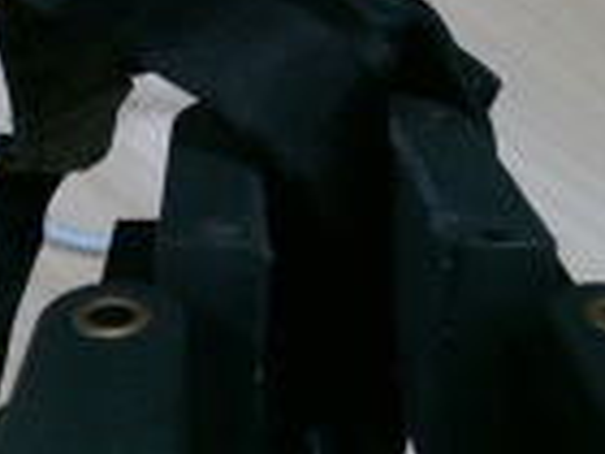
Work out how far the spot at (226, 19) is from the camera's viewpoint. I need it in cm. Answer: Approximately 9.5 cm.
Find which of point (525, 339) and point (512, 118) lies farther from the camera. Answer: point (512, 118)
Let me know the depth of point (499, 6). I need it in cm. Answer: It's 37.5 cm away.
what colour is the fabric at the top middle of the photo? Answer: very dark, black or navy
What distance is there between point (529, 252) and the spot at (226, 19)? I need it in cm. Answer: About 4.0 cm, straight-line.
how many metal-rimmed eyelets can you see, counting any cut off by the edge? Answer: there are two metal-rimmed eyelets.
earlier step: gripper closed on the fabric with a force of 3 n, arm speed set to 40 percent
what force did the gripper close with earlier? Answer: 3 n
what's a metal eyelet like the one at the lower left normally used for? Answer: it reinforces a hole so a cord, hook or fastener can go through without tearing the material.
